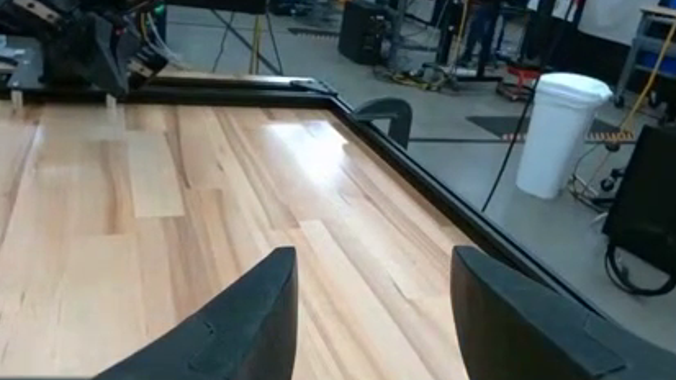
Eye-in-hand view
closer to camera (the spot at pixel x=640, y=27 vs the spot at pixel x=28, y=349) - The spot at pixel x=28, y=349.
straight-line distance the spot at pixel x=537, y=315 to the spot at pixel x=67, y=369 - 28 centimetres.
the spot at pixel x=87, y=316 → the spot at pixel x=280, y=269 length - 28 centimetres.
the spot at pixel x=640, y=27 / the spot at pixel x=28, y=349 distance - 410 centimetres.
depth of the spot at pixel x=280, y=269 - 9 centimetres.
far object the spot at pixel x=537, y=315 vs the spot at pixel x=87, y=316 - The spot at pixel x=87, y=316.
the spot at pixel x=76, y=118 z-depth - 62 centimetres.
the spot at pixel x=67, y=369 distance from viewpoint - 29 centimetres.
